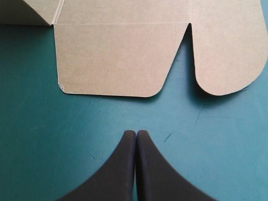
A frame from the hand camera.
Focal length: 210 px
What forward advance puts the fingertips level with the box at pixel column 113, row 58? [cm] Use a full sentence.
Ignoring sideways offset, the box at pixel column 113, row 58 is ahead of the fingertips along the approach axis by 15.2 centimetres.
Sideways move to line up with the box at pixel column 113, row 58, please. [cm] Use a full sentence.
To line the gripper up with the box at pixel column 113, row 58, it needs to move 2.7 centimetres left.
